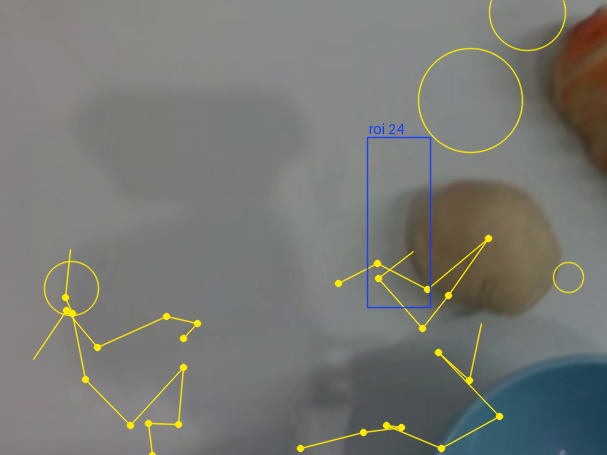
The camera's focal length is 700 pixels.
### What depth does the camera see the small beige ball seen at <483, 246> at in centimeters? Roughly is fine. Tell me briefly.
The small beige ball seen at <483, 246> lies at roughly 30 centimetres from the camera.

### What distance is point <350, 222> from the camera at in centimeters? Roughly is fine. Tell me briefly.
The range from the camera to point <350, 222> is 34 centimetres.

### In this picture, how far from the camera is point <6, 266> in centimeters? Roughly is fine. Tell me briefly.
The camera sees point <6, 266> at a depth of 31 centimetres.

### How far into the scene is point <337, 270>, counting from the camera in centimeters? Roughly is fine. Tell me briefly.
From where the picture was taken, point <337, 270> is about 33 centimetres away.

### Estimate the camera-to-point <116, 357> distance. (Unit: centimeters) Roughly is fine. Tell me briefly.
The z-distance from the camera to point <116, 357> is 30 centimetres.

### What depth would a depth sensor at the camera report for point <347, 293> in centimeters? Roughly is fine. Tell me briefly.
From the viewpoint of this photo, point <347, 293> is 33 centimetres away.

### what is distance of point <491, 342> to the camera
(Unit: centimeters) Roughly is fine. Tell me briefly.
Point <491, 342> is at a depth of 33 centimetres.

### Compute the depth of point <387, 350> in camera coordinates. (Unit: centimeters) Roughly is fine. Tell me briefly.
Point <387, 350> appears at a camera distance of 32 centimetres.

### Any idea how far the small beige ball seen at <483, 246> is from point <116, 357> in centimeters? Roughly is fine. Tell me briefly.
The estimated distance from point <116, 357> to the small beige ball seen at <483, 246> is 16 centimetres.

